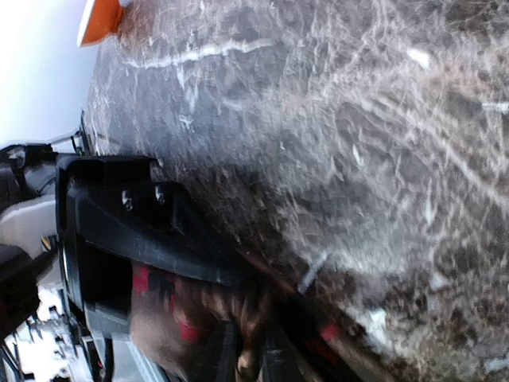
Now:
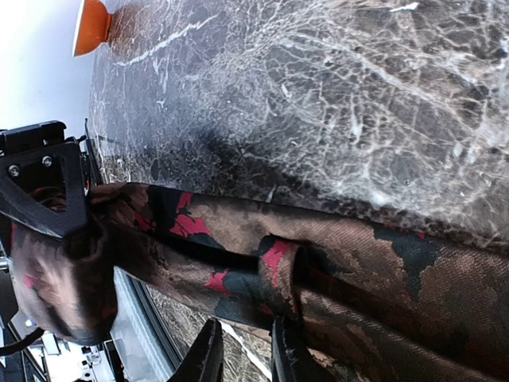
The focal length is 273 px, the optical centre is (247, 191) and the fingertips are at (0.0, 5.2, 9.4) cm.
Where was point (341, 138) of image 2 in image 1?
[412, 220]
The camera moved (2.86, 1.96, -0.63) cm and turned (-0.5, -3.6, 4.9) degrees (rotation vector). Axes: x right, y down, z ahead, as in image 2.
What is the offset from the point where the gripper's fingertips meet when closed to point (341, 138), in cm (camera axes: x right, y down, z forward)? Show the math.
Match in image 1: (412, 220)
Lens distortion: too large to triangulate
Depth by eye ~ 7.7 cm
Right of the camera ~ 2.8 cm
Down from the camera ~ -1.6 cm
From the fingertips = (right, down, depth) - fingertips = (2.8, -1.6, 7.7) - (0.0, 5.2, 9.4) = (2.8, -6.8, -1.7) cm
Between the fingers? no
